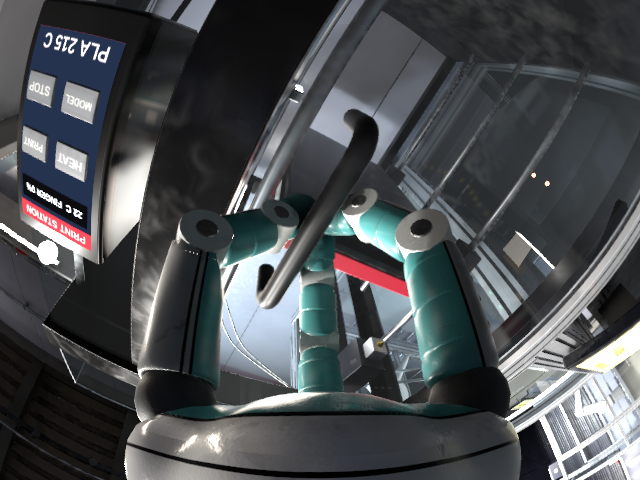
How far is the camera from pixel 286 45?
118 millimetres

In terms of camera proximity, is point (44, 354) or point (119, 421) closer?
point (44, 354)

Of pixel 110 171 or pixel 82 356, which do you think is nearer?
pixel 110 171

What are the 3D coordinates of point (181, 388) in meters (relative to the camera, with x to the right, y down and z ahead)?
(-0.028, 0.030, 0.045)

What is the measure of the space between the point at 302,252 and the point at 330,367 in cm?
5.0

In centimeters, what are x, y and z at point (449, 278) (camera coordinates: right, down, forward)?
(3.2, 1.0, 6.3)

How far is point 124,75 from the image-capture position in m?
0.10

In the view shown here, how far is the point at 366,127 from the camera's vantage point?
95 mm

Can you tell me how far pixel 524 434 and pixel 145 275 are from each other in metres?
5.13

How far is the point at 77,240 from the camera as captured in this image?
0.15m

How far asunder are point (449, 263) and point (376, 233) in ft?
0.11

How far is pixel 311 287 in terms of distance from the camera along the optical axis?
0.413 ft

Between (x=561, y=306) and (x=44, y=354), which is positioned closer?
(x=561, y=306)

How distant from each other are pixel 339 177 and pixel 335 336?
0.228 feet

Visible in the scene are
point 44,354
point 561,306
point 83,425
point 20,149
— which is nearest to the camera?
point 20,149

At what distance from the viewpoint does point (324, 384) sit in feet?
0.33

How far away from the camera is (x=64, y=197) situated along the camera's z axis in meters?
0.14

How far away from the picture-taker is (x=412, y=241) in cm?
7.8

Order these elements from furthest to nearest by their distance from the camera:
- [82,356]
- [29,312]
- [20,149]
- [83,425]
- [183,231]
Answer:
1. [83,425]
2. [29,312]
3. [82,356]
4. [20,149]
5. [183,231]

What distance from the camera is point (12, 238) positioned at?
724mm

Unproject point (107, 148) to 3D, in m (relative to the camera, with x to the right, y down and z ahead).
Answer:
(-0.128, -0.055, 0.125)

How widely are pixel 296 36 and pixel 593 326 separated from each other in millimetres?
2125

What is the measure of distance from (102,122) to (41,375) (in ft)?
12.71
